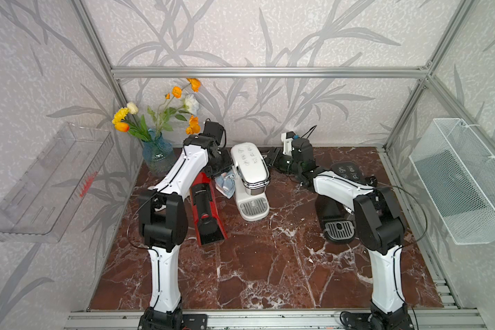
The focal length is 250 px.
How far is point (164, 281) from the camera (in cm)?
61.1
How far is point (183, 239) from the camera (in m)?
0.59
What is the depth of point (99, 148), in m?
0.73
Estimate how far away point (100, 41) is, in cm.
87.2
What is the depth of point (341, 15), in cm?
84.2
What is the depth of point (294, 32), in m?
0.88
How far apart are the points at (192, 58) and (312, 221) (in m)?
0.76
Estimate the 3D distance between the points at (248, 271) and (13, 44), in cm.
88.2
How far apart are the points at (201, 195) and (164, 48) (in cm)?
54.6
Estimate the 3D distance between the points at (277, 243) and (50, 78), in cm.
86.2
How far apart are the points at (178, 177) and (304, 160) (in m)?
0.38
